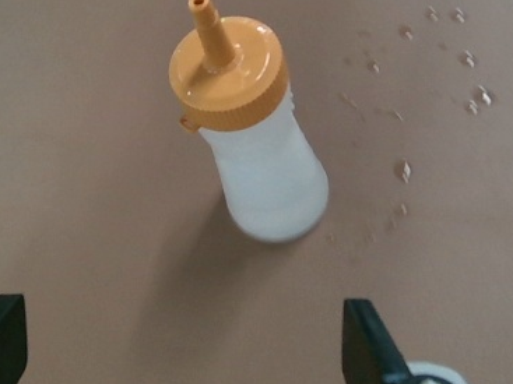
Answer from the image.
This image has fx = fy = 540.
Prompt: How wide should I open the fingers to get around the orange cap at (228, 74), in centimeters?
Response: 5.6

